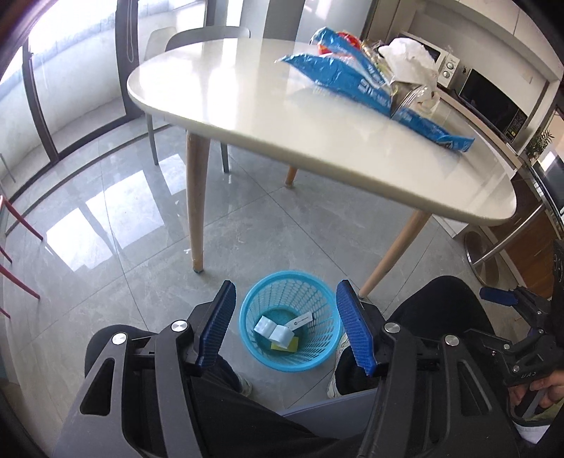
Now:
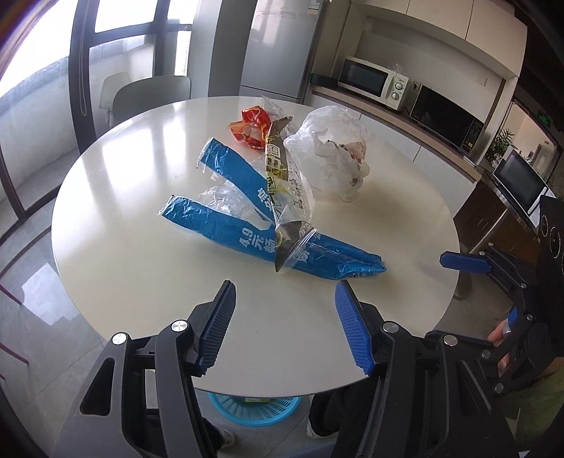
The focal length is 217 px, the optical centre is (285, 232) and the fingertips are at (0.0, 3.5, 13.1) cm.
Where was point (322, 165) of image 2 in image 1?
[411, 69]
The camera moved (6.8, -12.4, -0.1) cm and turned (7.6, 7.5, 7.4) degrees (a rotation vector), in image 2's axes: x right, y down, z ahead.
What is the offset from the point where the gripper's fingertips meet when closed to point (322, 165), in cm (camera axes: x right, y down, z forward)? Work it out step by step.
Match in image 1: (411, 69)
Lens distortion: too large to triangulate
Depth by eye: about 22.7 cm
Right of the camera: about 4.0 cm
Down from the camera: about -7.4 cm
From the fingertips = (right, down, depth) - fingertips = (4.0, -7.4, 22.7) - (0.0, 3.5, 13.1) = (4.0, -10.9, 9.6) cm
Would the fingertips close on that exact spot? no
